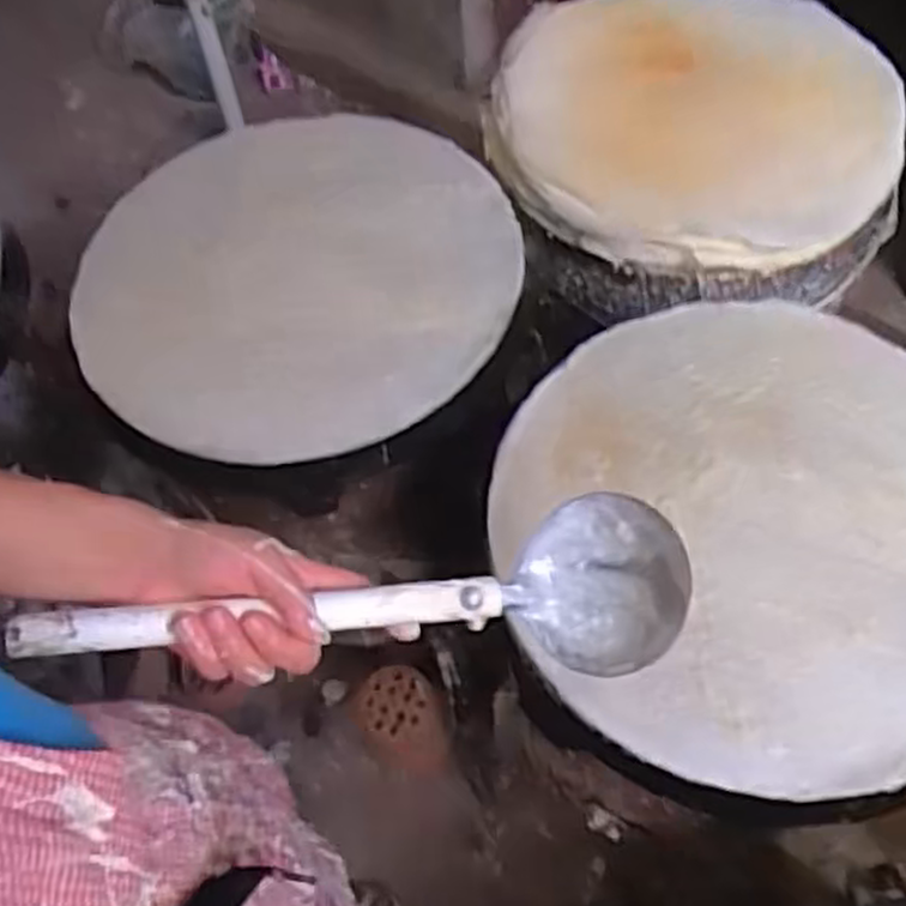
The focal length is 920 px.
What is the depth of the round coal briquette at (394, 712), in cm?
123.1
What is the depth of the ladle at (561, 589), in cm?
47.7
